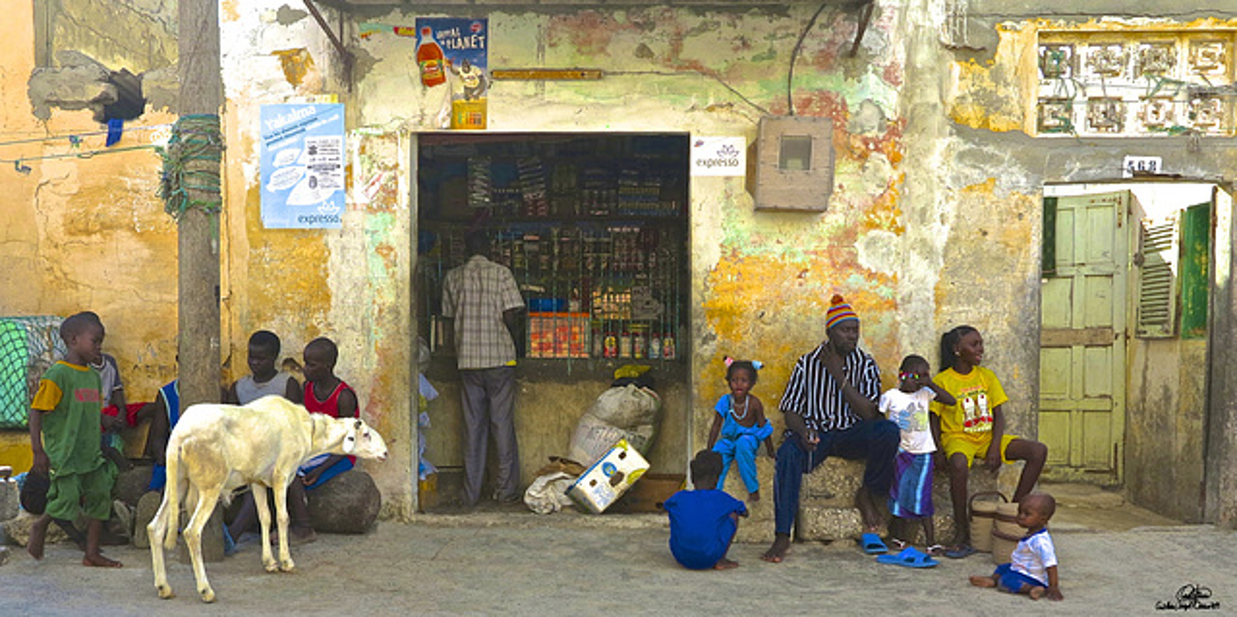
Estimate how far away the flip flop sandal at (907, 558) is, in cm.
546.9
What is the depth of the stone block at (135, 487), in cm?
591.4
